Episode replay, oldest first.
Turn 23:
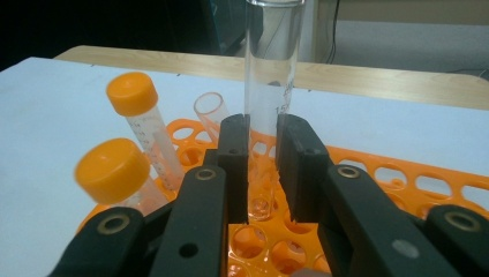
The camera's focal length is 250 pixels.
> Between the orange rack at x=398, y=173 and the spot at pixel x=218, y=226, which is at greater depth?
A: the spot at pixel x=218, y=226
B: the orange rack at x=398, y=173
B
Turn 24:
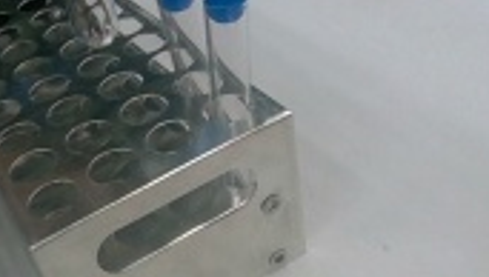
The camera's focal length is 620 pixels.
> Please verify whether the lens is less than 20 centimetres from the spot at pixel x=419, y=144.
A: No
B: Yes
A
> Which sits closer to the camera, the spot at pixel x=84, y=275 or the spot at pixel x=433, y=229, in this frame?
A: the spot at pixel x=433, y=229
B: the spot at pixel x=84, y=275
B
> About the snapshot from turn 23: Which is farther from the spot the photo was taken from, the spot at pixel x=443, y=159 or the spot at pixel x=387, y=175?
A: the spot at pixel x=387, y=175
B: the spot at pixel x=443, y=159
B
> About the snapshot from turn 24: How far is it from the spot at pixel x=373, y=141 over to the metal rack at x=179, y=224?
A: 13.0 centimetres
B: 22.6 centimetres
A
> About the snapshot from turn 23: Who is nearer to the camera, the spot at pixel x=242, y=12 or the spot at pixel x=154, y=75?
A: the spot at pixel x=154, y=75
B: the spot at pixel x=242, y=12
A
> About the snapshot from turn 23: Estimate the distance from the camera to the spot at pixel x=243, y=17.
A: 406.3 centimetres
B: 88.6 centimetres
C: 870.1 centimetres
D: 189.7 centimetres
D
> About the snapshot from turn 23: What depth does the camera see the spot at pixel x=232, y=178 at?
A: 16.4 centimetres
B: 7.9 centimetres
B
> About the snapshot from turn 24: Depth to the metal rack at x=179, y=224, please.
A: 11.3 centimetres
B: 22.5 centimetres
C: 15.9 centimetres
B
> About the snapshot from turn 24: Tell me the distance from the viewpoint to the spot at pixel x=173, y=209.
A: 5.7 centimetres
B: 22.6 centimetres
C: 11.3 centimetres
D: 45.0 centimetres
B
